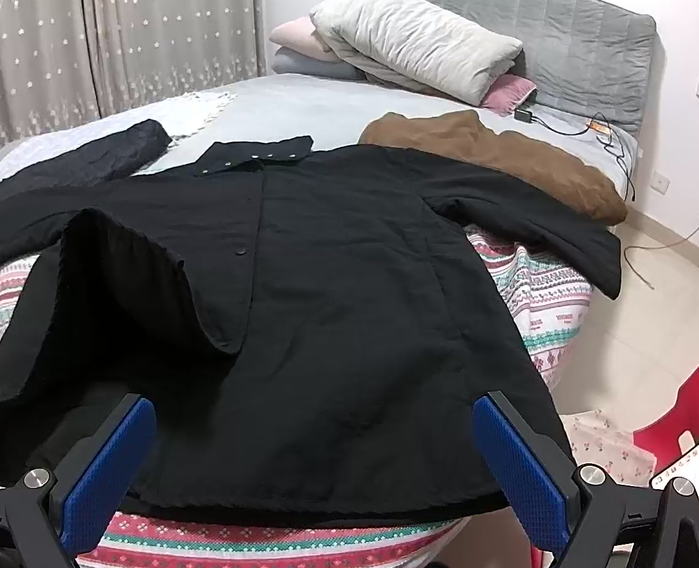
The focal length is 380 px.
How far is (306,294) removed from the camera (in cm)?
38.9

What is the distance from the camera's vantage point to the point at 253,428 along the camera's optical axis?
0.776 feet

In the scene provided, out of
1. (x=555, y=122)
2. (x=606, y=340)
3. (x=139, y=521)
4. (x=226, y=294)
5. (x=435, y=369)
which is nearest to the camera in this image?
(x=139, y=521)

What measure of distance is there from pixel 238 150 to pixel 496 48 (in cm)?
125.4

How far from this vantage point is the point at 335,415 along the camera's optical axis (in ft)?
0.837

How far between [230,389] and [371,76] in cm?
168.5

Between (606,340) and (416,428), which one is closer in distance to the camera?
(416,428)

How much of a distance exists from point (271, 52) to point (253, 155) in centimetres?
235.5

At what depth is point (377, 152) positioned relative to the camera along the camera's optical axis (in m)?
0.618

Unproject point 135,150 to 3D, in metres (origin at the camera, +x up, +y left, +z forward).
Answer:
(0.310, 0.486, 0.728)

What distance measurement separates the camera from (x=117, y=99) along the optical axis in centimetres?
182.1

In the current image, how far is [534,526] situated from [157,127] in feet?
3.288

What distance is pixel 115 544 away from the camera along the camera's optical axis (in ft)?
0.483

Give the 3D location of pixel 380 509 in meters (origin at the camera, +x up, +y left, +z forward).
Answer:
(-0.128, -0.020, 0.187)

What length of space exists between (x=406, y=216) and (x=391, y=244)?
0.074 meters

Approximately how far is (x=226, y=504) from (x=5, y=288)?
19.40 inches

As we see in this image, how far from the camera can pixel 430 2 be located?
161.1cm

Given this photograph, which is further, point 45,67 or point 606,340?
point 45,67

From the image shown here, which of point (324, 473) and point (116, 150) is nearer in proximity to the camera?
point (324, 473)

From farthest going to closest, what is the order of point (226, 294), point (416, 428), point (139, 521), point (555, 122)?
point (555, 122)
point (226, 294)
point (416, 428)
point (139, 521)

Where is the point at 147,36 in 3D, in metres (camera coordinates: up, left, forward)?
(1.596, 1.246, 1.766)

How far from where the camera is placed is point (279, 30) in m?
1.710

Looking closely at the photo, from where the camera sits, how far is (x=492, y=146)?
28.82 inches
